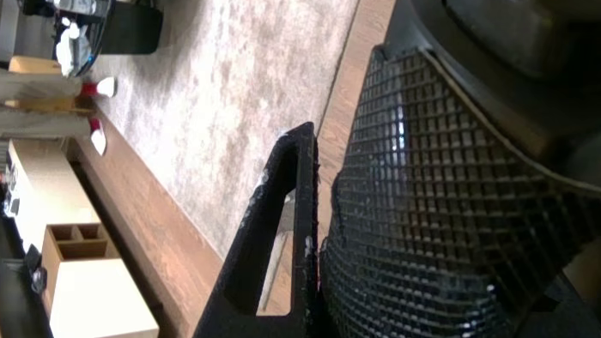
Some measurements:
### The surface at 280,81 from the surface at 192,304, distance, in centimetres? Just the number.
116.8

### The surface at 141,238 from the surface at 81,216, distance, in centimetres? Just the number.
46.3

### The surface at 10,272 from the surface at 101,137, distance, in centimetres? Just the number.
98.1

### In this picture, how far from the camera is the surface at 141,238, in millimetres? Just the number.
3154

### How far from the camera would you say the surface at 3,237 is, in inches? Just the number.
142.5

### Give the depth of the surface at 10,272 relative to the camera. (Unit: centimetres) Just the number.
335.7

